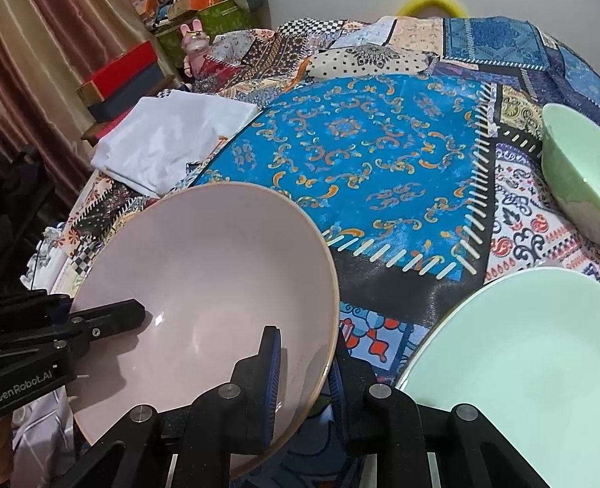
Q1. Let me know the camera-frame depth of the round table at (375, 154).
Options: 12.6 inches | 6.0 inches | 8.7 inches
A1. 8.7 inches

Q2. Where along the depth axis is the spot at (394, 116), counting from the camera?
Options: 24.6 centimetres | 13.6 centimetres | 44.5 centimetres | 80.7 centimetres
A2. 24.6 centimetres

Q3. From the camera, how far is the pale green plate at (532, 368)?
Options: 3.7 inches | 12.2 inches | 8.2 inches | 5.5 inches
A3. 3.7 inches

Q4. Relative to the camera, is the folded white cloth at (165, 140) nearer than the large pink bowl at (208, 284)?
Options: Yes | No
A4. No

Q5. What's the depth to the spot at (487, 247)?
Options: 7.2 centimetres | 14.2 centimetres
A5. 14.2 centimetres

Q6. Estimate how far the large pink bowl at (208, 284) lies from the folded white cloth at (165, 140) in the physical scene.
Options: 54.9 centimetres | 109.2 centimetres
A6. 54.9 centimetres

